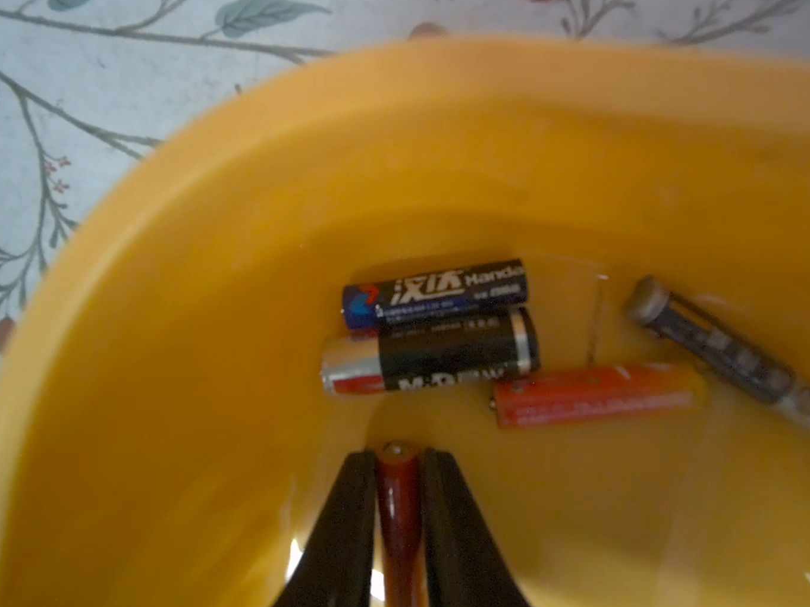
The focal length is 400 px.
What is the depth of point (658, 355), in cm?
9.5
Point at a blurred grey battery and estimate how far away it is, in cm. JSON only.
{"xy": [733, 358], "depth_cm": 8.7}
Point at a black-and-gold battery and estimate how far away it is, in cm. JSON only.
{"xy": [431, 349], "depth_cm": 9.0}
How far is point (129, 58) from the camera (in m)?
0.115
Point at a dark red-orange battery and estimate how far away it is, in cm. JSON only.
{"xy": [398, 518], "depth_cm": 7.9}
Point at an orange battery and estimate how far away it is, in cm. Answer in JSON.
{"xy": [597, 395], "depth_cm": 8.9}
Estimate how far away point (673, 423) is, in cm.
9.3
